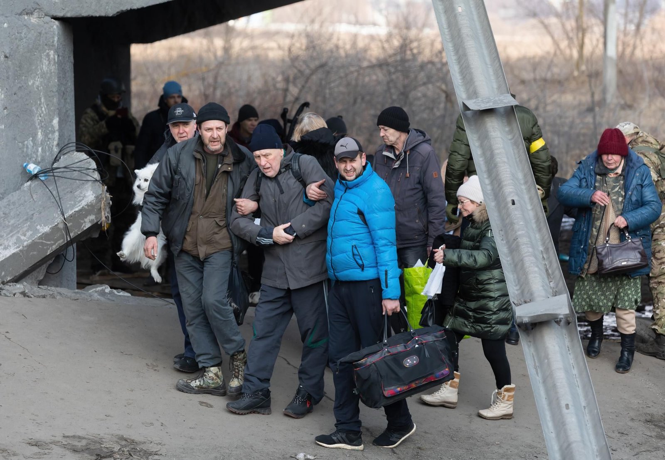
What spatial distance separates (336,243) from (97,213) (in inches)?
174

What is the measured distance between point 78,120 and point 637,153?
10.8 m

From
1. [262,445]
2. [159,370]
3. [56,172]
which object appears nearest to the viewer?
[262,445]

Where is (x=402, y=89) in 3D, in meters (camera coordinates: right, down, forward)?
(1.50, -3.02, 33.81)

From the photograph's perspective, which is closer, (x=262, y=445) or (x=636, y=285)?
(x=262, y=445)

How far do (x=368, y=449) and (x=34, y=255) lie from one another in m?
4.73

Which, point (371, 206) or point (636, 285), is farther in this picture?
point (636, 285)

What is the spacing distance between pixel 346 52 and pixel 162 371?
87.4 ft

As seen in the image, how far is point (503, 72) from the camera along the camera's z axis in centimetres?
658

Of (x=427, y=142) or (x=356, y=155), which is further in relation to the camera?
(x=427, y=142)

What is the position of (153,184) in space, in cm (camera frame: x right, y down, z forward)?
(-118, -30, 1037)

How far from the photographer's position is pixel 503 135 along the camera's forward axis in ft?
20.8

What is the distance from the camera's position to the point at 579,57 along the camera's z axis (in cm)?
4950

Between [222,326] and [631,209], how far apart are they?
374 cm

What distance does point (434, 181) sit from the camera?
11.6m

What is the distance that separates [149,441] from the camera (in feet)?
29.0

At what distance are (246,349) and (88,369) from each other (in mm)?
2107

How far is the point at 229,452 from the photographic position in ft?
28.9

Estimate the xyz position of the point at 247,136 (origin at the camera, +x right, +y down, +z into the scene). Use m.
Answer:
(-0.88, -0.97, 16.33)

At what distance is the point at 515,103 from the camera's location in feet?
20.7

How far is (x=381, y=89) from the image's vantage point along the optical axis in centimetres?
3466

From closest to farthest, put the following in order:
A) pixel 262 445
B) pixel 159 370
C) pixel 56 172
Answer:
pixel 262 445 → pixel 159 370 → pixel 56 172

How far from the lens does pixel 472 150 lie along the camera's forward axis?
6.41 meters
